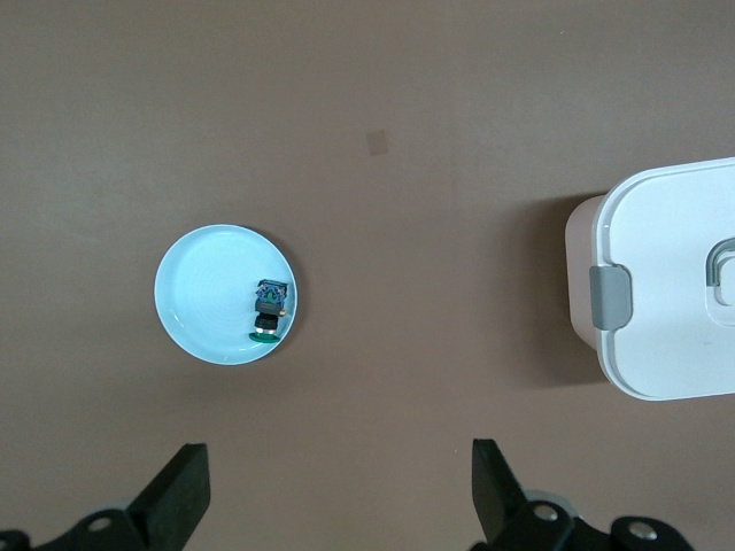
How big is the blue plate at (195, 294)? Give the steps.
Physical size ≈ 18.6 cm
Edges: (174, 243), (277, 346)
Apparent size = √((277 − 174)² + (346 − 243)²) = 146 px
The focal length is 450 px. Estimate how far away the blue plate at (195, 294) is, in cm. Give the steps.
Depth = focal length × physical size ÷ apparent size = 450 × 18.6 ÷ 146 = 57.3 cm
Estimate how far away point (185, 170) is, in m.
0.568
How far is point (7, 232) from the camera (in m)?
0.579
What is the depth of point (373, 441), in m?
0.619
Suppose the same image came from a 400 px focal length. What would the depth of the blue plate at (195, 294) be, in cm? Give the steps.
Depth = focal length × physical size ÷ apparent size = 400 × 18.6 ÷ 146 = 51.0 cm
